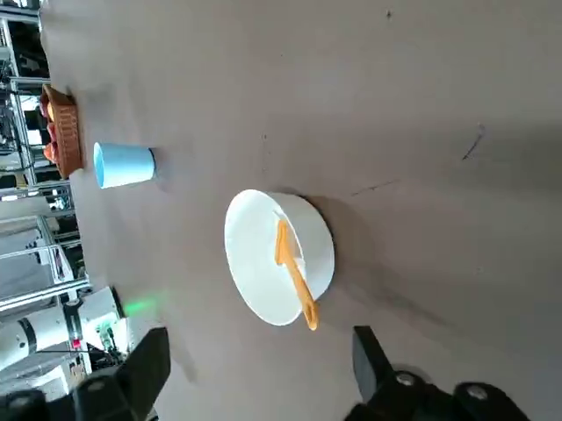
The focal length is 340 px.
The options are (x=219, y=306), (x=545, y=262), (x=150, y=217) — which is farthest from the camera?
(x=150, y=217)

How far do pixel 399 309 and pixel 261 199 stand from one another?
143 mm

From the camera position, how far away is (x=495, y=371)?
0.661 ft

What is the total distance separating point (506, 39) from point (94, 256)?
1451 millimetres

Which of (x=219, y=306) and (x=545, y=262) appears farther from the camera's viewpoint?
(x=219, y=306)

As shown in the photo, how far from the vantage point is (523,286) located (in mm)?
182

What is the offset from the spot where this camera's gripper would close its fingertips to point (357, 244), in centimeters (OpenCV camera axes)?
(6.8, -2.9, 11.2)

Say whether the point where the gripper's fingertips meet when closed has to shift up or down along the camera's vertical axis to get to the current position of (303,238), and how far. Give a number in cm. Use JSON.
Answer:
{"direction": "up", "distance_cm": 3.5}

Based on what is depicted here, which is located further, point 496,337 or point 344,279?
point 344,279

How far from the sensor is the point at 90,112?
3.037 ft

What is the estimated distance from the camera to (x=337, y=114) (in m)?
0.261

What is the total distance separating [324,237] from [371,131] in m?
0.091

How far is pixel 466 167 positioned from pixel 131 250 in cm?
81.7

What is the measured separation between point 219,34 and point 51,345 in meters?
1.035

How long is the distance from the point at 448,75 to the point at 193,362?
0.614m

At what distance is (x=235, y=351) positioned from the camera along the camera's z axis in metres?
0.473

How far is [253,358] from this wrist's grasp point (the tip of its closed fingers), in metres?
0.313

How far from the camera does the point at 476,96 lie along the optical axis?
18.4 centimetres

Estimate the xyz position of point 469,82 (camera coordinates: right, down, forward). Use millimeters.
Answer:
(103, -71, 185)

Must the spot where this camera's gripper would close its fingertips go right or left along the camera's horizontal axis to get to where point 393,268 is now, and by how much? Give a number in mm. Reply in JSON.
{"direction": "right", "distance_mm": 89}

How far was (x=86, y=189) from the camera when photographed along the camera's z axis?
3.895ft

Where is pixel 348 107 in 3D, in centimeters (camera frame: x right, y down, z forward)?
(4.9, -7.8, 25.1)

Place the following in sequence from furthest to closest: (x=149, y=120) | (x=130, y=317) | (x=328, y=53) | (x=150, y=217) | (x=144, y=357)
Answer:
(x=130, y=317) > (x=150, y=217) > (x=149, y=120) > (x=328, y=53) > (x=144, y=357)

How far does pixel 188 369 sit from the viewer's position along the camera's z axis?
0.657 m

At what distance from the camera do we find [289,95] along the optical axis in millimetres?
298

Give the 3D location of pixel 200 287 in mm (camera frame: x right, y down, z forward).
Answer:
(-128, 118, 533)

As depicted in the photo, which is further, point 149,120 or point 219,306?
point 149,120
